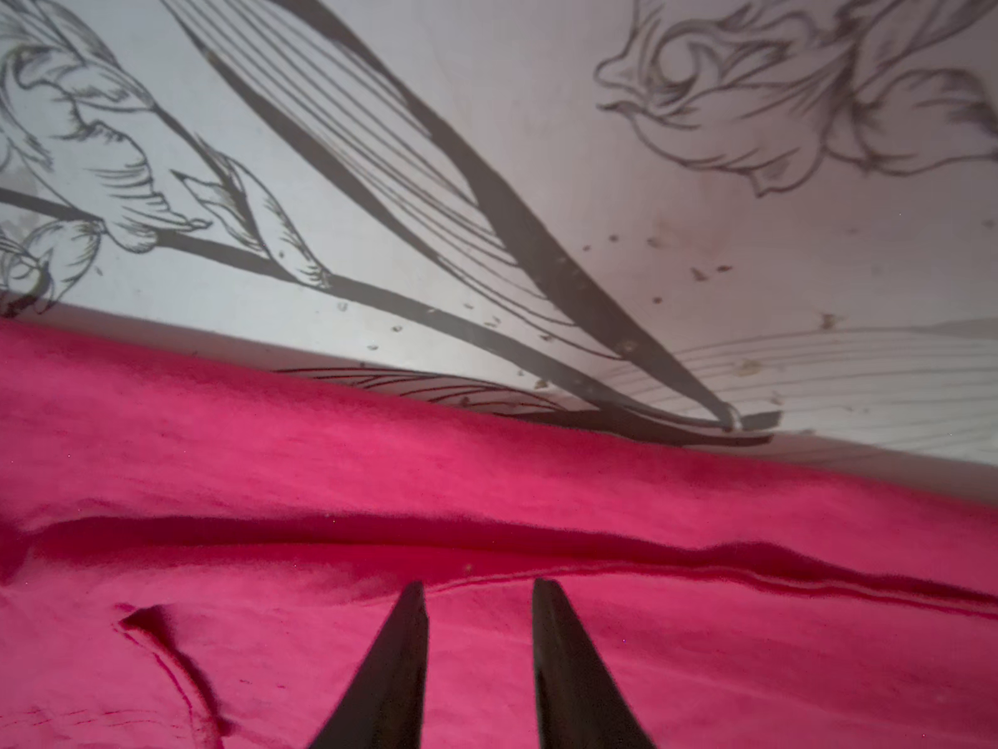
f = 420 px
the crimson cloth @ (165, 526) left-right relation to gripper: Left.
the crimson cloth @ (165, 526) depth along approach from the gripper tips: 5.3 centimetres.
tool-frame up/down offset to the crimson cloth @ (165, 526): 3.3 centimetres down.
